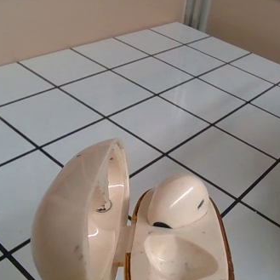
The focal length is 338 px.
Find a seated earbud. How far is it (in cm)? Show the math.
Pixel: (174, 199)
Opposite edges: (175, 228), (183, 173)
Apparent size = √((183 - 175)² + (228 - 173)²) = 56 px
Physical size ≈ 1.4 cm
Distance = focal length × physical size / apparent size = 338 × 1.4 / 56 = 8.4 cm
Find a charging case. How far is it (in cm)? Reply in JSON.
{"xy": [174, 276], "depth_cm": 7.4}
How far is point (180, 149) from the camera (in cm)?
40.4
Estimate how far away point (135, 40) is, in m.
0.639
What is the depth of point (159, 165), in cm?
37.7
